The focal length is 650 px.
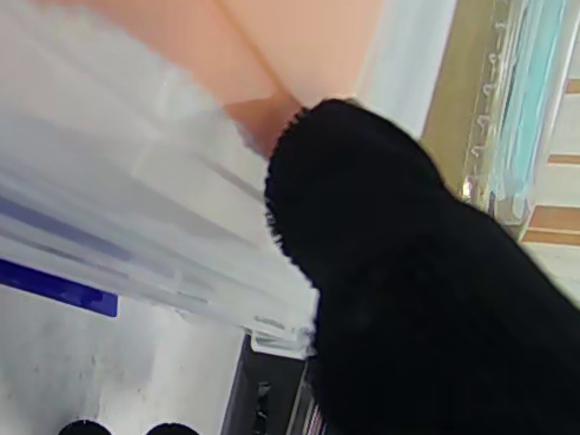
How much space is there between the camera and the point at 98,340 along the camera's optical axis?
7.15 inches

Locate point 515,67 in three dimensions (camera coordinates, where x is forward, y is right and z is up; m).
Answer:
(0.318, 0.094, 0.066)

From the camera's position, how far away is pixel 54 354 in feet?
0.547

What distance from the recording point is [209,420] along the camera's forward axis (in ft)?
0.796

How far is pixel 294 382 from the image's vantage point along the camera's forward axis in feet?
0.830

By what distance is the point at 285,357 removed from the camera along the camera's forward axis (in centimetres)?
25.5

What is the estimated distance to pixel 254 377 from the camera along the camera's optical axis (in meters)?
0.256

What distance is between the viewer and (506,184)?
33.8cm

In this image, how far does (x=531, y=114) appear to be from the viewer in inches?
14.20

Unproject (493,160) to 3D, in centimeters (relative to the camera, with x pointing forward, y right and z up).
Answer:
(31.7, 8.5, 2.5)

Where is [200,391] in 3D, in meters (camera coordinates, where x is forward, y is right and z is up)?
(0.235, -0.033, -0.064)

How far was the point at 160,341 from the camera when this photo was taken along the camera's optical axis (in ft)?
0.685
